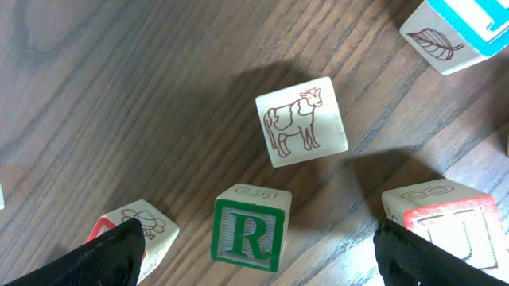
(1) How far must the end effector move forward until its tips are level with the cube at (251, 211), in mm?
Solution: 12
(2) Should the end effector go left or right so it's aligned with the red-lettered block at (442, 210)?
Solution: right
